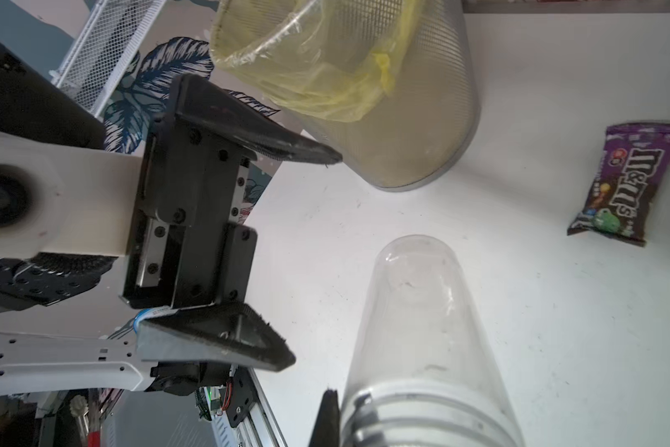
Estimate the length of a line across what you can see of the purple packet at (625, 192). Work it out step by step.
Physical size ≈ 12.2 cm
Edge pixels: (608, 237), (654, 120)
Apparent size = √((654 - 608)² + (237 - 120)²) = 126 px
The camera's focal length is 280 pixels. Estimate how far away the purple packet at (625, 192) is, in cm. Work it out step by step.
Depth = focal length · physical size / apparent size = 280 · 12.2 / 126 = 27.1 cm
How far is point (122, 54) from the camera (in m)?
0.446
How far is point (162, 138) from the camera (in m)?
0.138
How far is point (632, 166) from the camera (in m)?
0.273
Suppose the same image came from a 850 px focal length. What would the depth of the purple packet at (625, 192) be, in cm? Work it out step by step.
Depth = focal length · physical size / apparent size = 850 · 12.2 / 126 = 82.3 cm
